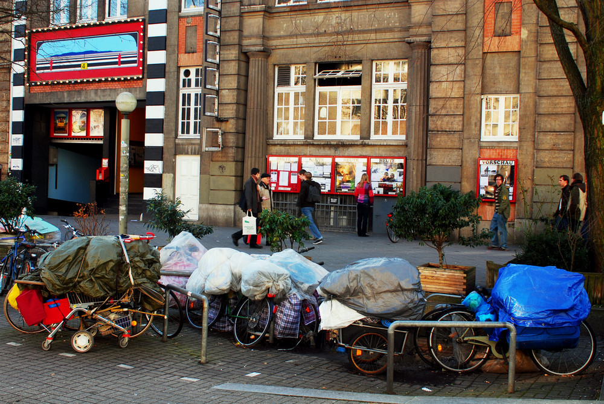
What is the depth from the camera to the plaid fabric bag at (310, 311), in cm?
734.8
